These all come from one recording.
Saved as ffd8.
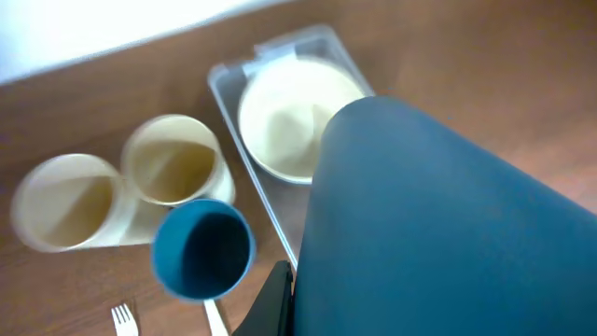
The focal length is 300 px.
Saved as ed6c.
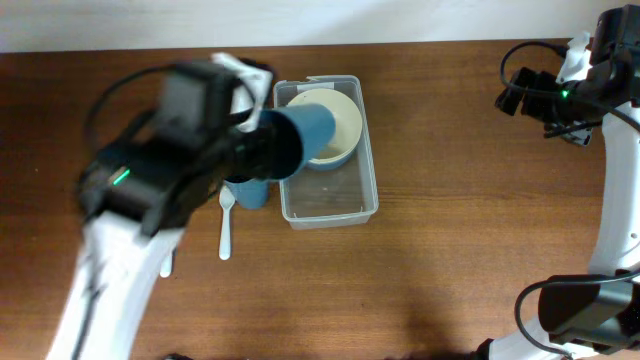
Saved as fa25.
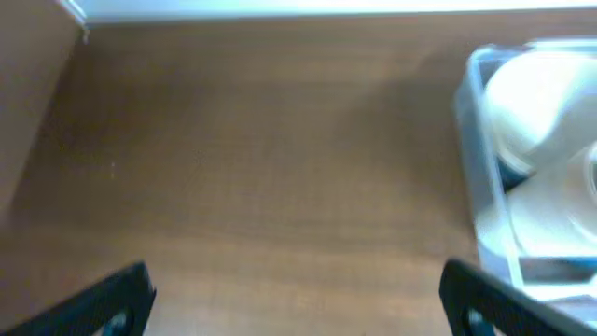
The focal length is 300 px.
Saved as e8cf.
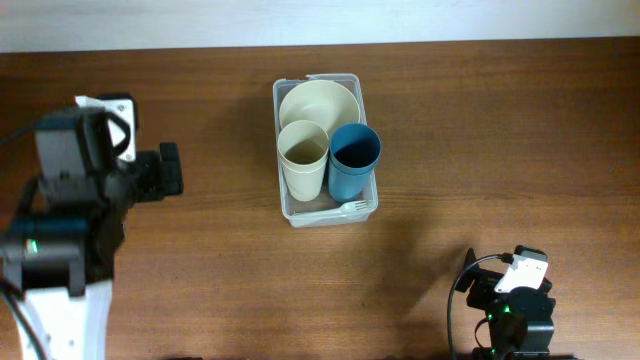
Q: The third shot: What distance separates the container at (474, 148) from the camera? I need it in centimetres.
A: It's about 39.7cm away.
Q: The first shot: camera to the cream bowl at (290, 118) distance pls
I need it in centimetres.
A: That's 46.3cm.
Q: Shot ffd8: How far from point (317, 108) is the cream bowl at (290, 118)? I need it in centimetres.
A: 4.4cm or so.
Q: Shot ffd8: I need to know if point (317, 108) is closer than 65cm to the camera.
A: Yes.
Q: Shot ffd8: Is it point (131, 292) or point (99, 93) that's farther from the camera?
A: That would be point (99, 93).
